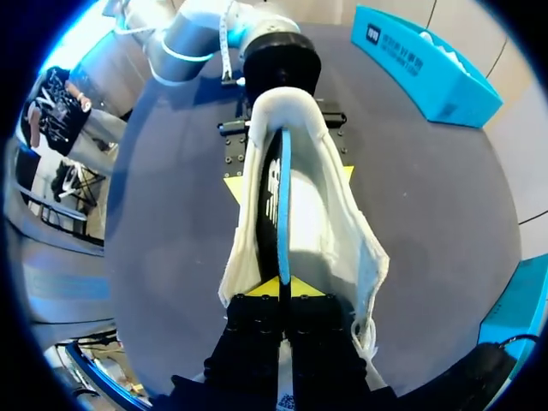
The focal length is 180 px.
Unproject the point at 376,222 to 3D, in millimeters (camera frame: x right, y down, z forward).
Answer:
(104, 13, 190)

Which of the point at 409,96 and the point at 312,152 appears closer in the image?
the point at 312,152

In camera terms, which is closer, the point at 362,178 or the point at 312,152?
the point at 312,152

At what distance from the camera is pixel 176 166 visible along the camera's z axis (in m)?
0.23

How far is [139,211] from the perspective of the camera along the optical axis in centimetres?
20.9

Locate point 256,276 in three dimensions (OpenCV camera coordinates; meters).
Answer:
(-0.020, 0.044, 0.114)

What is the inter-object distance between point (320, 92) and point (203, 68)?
315mm

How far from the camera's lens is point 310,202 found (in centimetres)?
13.7

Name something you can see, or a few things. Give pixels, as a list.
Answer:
- blue-edged dark insole [275,197]

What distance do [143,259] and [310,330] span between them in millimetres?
245

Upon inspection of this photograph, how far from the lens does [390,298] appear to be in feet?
0.54

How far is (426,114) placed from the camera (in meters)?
0.23

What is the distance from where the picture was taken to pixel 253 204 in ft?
0.37

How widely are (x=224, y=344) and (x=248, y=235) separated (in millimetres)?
64

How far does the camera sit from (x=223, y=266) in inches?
7.25

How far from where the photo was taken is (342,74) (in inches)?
10.60

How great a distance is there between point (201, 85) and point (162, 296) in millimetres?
392
